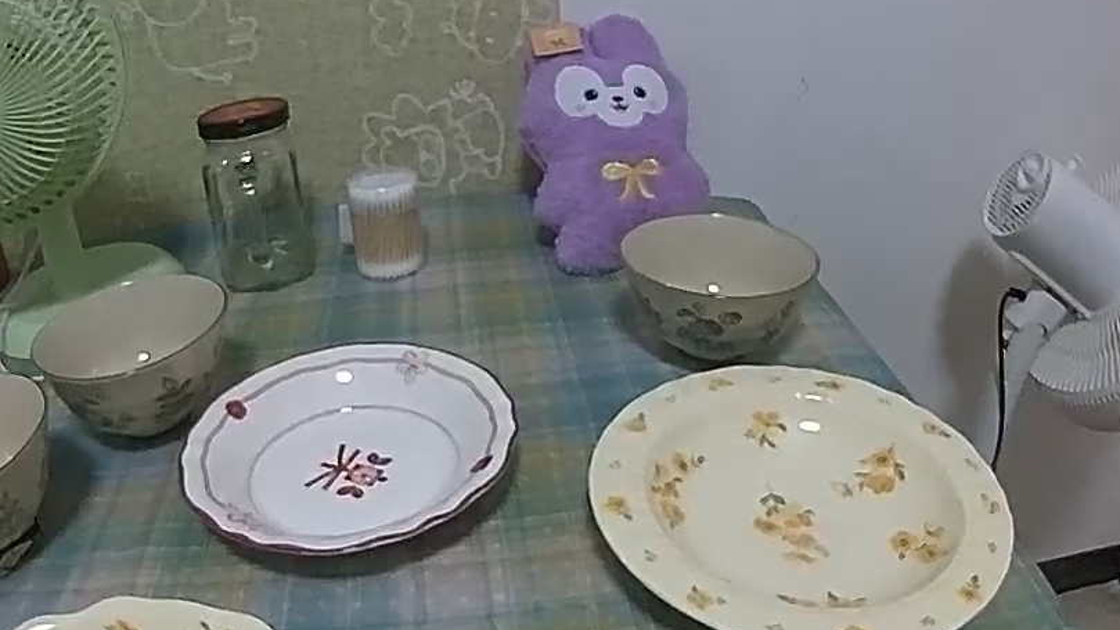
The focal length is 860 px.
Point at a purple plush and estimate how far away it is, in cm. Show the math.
Position in the image: (604, 112)
Endpoints: (537, 162), (686, 123)
Size in pixels = √((686 - 537)² + (162 - 123)²) = 154 px
Actual size ≈ 12.2 cm
Distance from the camera = focal length × actual size / size in pixels = 860 × 12.2 / 154 = 68.1 cm
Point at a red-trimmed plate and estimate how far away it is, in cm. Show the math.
Position in the image: (342, 450)
Endpoints: (182, 476), (514, 421)
Size in pixels = √((514 - 182)² + (476 - 421)²) = 337 px
Actual size ≈ 17.4 cm
Distance from the camera = focal length × actual size / size in pixels = 860 × 17.4 / 337 = 44.4 cm
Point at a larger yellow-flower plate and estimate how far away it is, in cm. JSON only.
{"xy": [803, 513], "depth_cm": 41.4}
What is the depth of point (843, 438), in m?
0.45
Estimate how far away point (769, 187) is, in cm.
78.7
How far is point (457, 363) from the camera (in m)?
0.48
